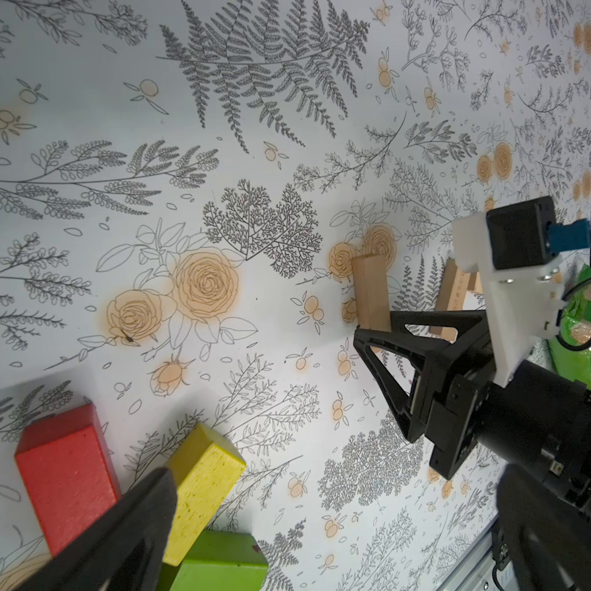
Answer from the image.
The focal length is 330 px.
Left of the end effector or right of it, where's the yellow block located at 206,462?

Left.

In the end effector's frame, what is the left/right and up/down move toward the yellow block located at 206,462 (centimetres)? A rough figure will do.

7 centimetres left / 7 centimetres down.

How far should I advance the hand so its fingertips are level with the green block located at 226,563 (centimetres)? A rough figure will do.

5 centimetres.

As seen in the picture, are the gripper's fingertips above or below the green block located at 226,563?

Above.

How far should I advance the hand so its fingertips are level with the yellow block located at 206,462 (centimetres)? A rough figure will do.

6 centimetres.

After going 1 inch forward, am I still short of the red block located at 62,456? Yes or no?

Yes.

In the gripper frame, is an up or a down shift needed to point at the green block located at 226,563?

Down.

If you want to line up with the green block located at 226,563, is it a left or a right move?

Left.

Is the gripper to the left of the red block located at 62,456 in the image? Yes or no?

No.

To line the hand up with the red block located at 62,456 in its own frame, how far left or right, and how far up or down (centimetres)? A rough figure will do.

12 centimetres left / 4 centimetres down.

